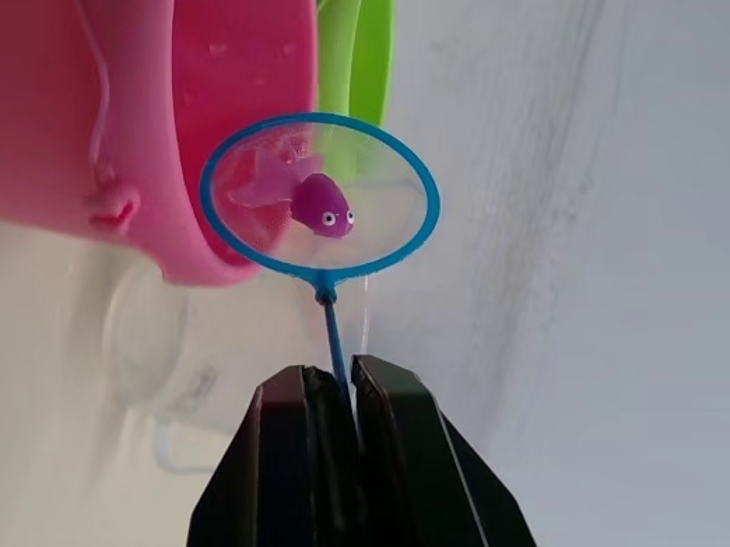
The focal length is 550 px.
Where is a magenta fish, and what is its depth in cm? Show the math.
Pixel: (320, 204)
Edges: (256, 171), (349, 207)
Span in the image = sqrt((349 - 256)^2 + (207 - 171)^2) = 100 px
Actual span ≈ 2.9 cm
Depth = focal length * actual span / span in the image = 550 * 2.9 / 100 = 15.9 cm
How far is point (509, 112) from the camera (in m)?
0.67
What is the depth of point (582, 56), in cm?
64.7
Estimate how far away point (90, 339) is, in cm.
23.2
